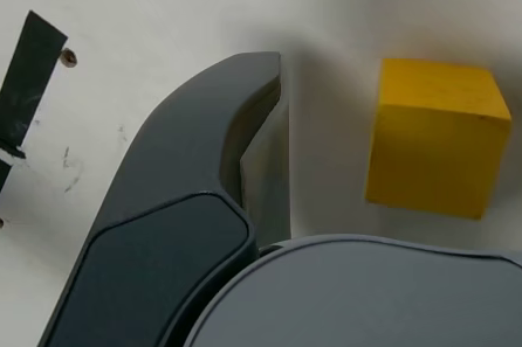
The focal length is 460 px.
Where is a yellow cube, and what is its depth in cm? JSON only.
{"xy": [437, 137], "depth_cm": 13.8}
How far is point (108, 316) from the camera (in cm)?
6.1
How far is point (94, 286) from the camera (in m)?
0.064
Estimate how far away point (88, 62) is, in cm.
20.4
